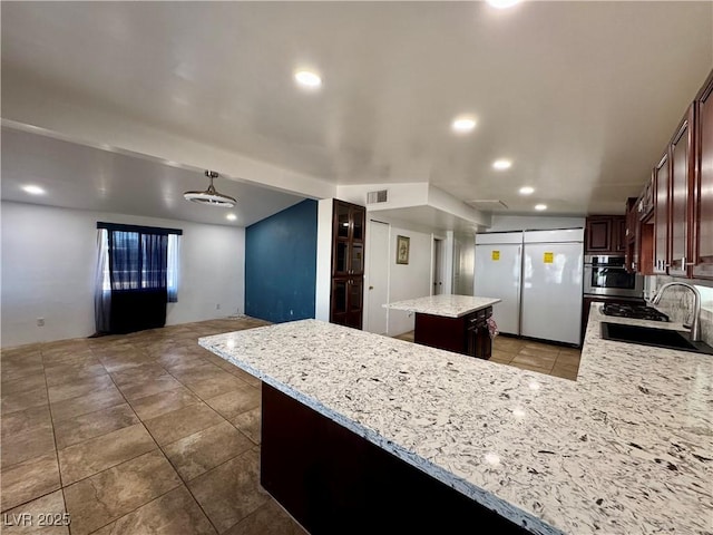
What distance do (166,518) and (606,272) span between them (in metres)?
5.88

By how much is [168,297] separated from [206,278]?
2.66 ft

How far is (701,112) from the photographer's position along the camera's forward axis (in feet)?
3.56

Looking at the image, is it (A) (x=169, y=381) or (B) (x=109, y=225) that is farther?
(B) (x=109, y=225)

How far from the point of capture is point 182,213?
18.0ft

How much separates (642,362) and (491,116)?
1.57 m

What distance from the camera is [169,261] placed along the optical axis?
228 inches

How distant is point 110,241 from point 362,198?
4368mm

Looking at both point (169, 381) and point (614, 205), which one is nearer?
point (169, 381)

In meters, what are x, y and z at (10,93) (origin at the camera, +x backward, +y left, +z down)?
(-1.77, 2.08, -1.05)

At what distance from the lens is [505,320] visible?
5312 millimetres

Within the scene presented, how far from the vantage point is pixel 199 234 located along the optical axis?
6.19 m

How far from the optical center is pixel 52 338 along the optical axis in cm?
457

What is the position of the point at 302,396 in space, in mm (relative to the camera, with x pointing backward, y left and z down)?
(-1003, 184, 437)

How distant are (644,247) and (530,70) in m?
2.20

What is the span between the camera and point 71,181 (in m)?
3.67

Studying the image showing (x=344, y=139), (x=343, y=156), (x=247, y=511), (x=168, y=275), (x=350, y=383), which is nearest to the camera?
(x=350, y=383)

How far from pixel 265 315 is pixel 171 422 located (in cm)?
388

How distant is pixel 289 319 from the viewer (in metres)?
5.65

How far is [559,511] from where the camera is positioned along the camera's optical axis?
0.53 m

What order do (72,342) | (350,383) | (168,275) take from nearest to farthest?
(350,383)
(72,342)
(168,275)

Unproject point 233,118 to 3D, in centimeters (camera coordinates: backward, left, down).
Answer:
(-210, 87, -106)
